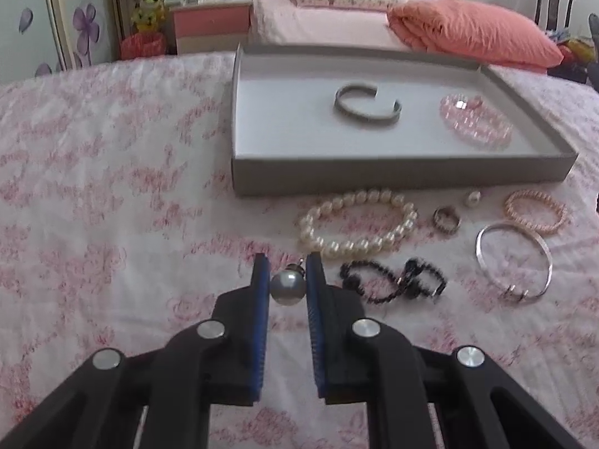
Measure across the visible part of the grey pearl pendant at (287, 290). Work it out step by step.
Actual size ≈ 1.4 cm
Endpoints: (285, 267), (289, 305)
Apparent size = √((289 − 285)² + (305 − 267)²) = 38 px
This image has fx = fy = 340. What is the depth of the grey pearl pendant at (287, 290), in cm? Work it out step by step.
Depth = focal length × actual size / apparent size = 340 × 1.4 / 38 = 12.5 cm
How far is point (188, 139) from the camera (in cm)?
28.4
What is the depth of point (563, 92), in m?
0.459
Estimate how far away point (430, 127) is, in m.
0.317
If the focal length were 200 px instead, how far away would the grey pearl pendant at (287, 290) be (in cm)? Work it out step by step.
Depth = focal length × actual size / apparent size = 200 × 1.4 / 38 = 7.4 cm
